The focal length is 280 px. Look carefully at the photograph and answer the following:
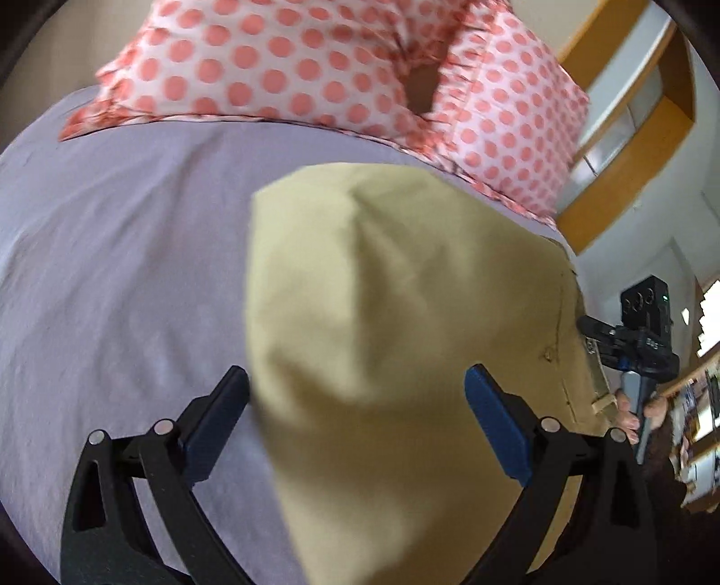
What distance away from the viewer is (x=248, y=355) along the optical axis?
0.395ft

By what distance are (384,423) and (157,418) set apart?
10.3cm

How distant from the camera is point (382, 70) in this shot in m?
0.284

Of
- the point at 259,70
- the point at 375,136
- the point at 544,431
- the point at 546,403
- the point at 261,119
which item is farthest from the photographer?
the point at 375,136

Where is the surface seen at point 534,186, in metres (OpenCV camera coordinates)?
(0.351, -0.215, 0.443)

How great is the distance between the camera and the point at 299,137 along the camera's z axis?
26.0 centimetres

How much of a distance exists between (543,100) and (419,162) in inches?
11.78

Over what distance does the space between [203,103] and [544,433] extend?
0.350 metres

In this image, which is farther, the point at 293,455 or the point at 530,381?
the point at 530,381

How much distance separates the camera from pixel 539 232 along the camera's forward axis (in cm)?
49.8

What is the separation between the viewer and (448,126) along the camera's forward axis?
39.8 cm

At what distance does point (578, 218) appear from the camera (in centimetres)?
134.9

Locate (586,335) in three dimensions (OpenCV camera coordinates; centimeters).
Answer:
(22.3, 4.0, 20.2)

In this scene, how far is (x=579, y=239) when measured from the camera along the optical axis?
1.387 meters

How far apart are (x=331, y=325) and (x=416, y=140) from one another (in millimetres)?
367

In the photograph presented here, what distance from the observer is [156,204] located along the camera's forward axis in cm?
14.0

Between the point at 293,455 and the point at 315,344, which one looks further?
the point at 315,344
